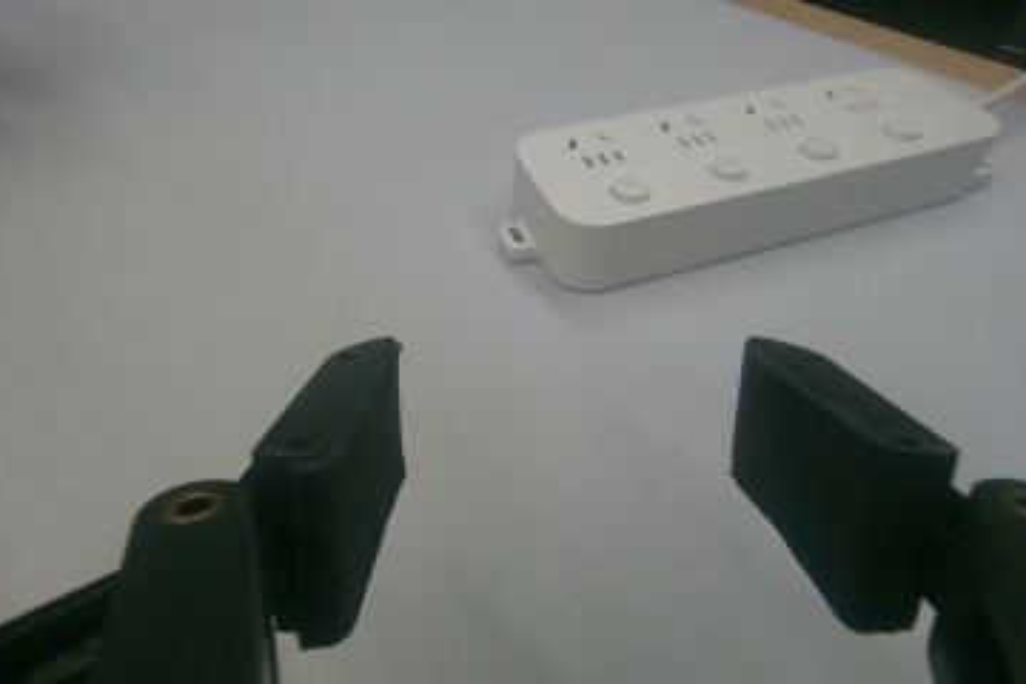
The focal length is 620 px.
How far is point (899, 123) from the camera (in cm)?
25.4
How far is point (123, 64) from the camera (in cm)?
36.6
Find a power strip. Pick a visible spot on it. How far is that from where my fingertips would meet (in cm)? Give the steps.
Where the fingertips would meet: pixel (549, 377), depth: about 11.2 cm
Power strip: pixel (662, 192), depth: about 22.4 cm
Forward = object depth - fingertip depth = 22.4 - 11.2 = 11.2 cm
Right of the fingertips: about 5.0 cm
Down from the fingertips: about -6.1 cm
Straight-line distance = sqrt(forward^2 + right^2 + down^2) = sqrt(11.2^2 + 5.0^2 + (-6.1)^2) = 13.7 cm
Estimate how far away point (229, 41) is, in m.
0.39
